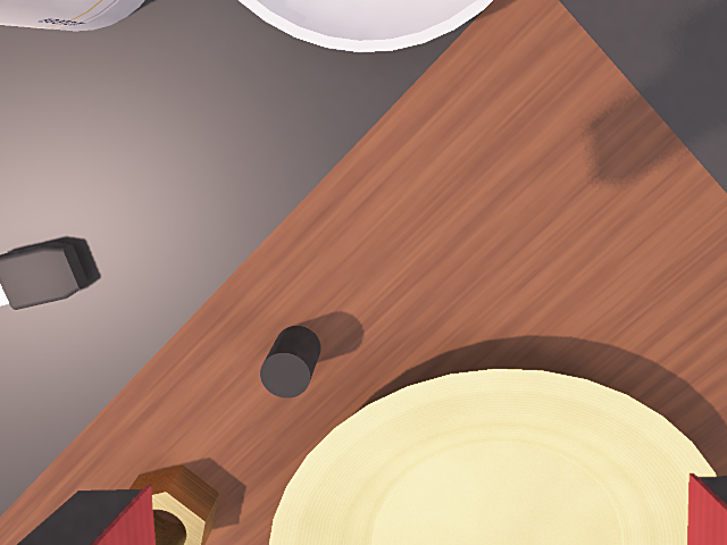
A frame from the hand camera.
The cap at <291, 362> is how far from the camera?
Estimated at 211 millimeters.
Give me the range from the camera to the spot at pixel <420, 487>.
I'd say 244 millimeters.
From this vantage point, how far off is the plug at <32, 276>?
Roughly 226 millimeters from the viewpoint.
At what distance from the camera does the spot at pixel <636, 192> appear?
About 205 millimeters.
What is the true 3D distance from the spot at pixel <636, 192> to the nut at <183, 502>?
Straight line: 196 millimeters.
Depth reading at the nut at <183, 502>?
About 241 millimeters from the camera.
